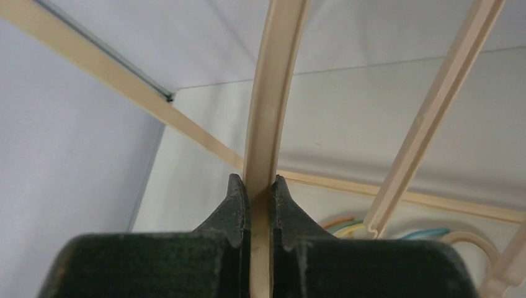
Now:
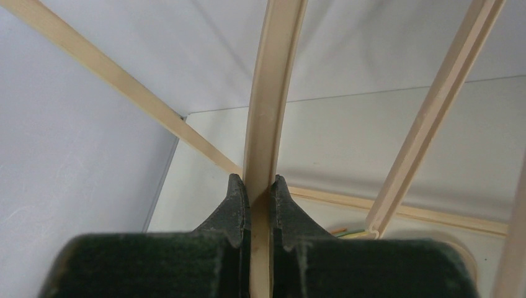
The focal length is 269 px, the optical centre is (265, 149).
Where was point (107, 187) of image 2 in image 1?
[90, 173]
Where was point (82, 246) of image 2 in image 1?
on the gripper
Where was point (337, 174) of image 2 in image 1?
[339, 158]
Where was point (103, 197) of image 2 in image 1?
[86, 184]
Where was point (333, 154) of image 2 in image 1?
[335, 136]
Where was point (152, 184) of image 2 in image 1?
[140, 168]
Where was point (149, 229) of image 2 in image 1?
[138, 217]
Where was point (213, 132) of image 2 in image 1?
[203, 112]
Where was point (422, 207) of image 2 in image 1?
[432, 193]
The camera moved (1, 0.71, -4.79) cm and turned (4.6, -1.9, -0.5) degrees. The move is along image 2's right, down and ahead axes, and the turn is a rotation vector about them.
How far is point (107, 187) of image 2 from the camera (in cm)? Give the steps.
Match in image 1: (90, 173)
Lens distortion: small
With the camera's turn undone = (90, 173) rotated by (-4.6, 1.9, 0.5) degrees = (100, 193)
Shift in x = 100 - 107 = -7 px, too small to triangulate
Estimated depth: about 71.2 cm
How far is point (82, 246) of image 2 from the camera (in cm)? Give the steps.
Match in image 1: it moves with the camera, so can't triangulate
Estimated depth: about 3.4 cm
